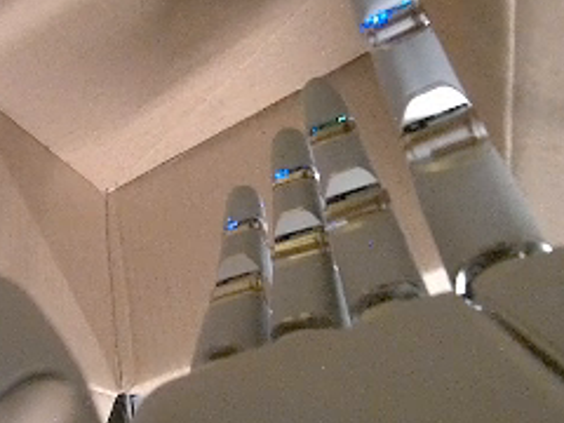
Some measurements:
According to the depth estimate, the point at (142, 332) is 11.8 in from the camera.
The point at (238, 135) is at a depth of 12.8 in.
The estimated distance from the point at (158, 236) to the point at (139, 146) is 2.1 in.
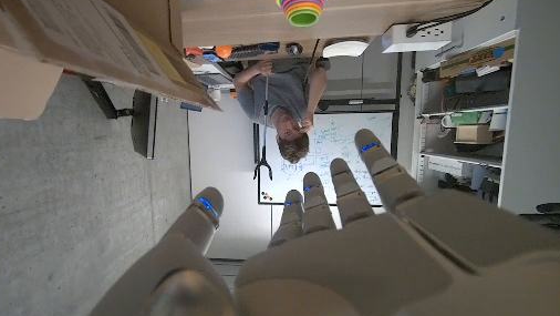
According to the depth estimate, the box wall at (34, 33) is 4.1 in from the camera.
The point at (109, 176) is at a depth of 54.0 in.
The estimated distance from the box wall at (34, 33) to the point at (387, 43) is 29.0 in.
